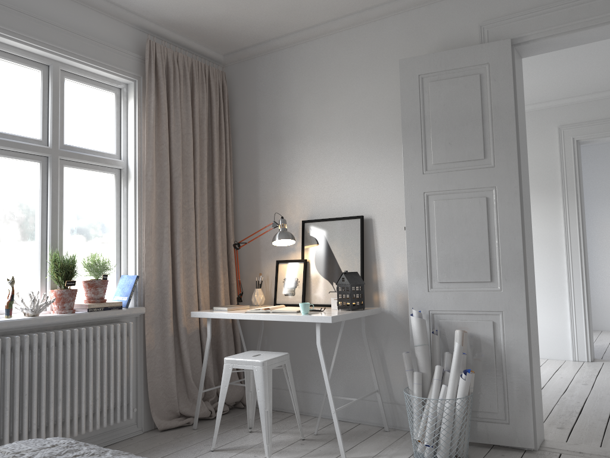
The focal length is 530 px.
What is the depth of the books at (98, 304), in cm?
326.1
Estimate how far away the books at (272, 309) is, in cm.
339.2
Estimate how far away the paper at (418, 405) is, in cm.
296.6
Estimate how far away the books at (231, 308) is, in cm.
363.7
